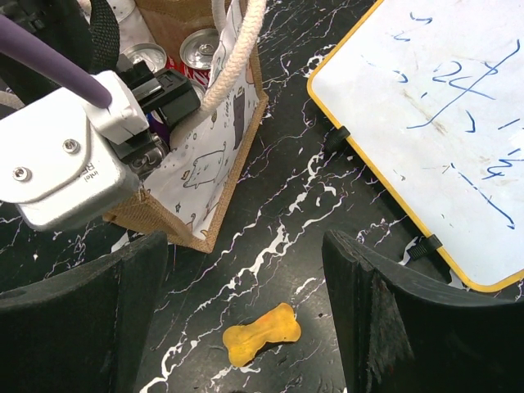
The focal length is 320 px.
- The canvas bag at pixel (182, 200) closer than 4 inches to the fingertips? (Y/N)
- N
